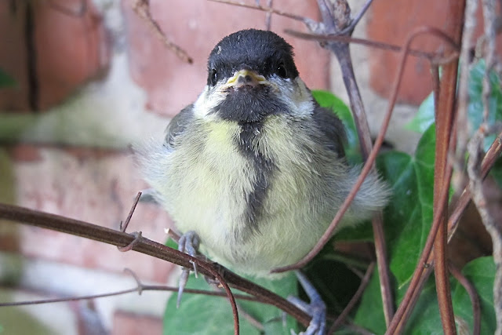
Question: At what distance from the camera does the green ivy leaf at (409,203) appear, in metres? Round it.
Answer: Around 0.23 m.

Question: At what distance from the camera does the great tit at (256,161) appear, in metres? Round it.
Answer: Around 0.21 m.

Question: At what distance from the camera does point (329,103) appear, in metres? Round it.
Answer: Around 0.26 m.

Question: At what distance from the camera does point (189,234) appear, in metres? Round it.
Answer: Around 0.23 m.

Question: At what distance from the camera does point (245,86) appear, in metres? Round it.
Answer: Around 0.22 m.

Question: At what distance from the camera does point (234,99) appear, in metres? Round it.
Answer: Around 0.22 m.

